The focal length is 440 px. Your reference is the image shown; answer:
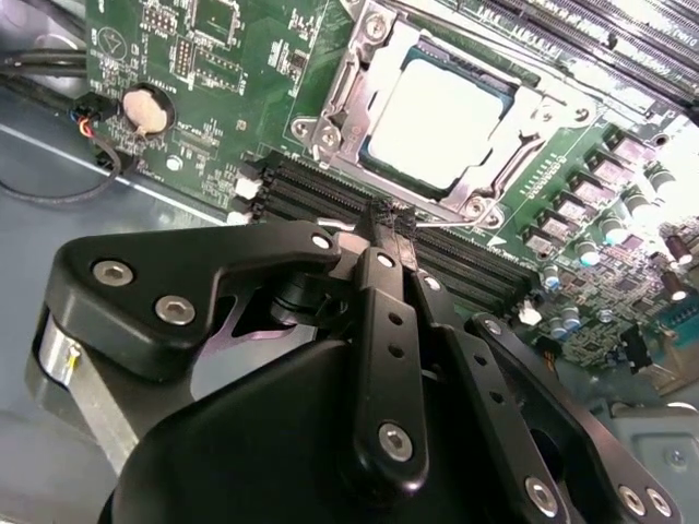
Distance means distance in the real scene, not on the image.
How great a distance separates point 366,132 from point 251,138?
0.054 metres

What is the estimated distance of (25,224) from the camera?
17.9 centimetres

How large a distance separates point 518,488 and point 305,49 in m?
0.157

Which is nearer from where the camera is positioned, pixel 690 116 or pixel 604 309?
pixel 690 116

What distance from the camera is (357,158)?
182 millimetres

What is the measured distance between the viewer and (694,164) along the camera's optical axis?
16.3 centimetres

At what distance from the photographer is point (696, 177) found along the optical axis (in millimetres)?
167

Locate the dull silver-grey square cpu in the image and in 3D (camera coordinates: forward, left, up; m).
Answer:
(442, 109), at (0.161, -0.035, 0.056)

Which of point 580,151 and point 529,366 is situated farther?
point 580,151

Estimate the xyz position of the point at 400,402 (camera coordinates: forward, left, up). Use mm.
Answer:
(70, -9, -23)

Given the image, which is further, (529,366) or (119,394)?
(529,366)

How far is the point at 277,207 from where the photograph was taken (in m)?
0.211

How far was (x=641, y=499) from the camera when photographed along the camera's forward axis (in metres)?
0.078

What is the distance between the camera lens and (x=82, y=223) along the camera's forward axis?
190 mm

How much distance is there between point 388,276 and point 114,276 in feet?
0.210

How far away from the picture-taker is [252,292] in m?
0.100

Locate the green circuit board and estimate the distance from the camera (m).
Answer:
(206, 66), 0.175 m

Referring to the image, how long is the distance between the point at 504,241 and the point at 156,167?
0.173 meters

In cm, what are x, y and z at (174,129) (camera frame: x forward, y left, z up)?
(19.8, 8.0, 6.0)
